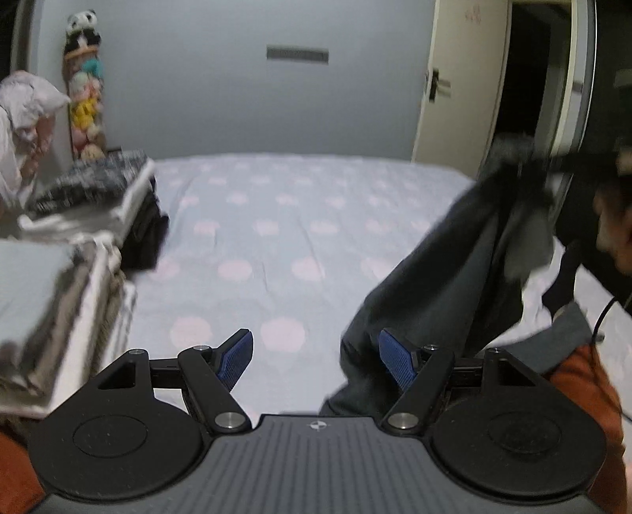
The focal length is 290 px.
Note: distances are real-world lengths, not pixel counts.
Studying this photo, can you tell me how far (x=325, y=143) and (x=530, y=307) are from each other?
184.7 cm

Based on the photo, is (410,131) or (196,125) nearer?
(196,125)

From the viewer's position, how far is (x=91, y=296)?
0.319 meters

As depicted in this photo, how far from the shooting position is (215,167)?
1077 millimetres

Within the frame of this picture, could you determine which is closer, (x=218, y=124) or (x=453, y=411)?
(x=453, y=411)

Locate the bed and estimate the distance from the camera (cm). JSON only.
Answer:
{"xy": [276, 221], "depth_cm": 76.7}

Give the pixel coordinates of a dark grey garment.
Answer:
[446,276]

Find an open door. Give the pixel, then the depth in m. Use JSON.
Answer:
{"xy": [454, 79], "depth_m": 1.853}

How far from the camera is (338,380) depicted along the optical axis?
1.347 feet

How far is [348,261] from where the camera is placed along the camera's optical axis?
655mm

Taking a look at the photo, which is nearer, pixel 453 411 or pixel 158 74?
pixel 453 411

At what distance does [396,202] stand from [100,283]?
0.884 meters

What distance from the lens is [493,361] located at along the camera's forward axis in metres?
0.087

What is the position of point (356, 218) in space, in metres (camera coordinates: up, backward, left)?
(0.132, -0.829, -0.107)

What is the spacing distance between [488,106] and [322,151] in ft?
5.340

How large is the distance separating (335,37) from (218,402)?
7.451 ft

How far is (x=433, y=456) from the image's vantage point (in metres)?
0.051

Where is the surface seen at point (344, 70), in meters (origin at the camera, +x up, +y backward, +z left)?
(1.401, -1.778, -0.187)

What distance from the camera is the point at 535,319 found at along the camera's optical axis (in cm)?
55.6

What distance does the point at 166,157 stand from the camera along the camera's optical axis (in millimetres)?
1862
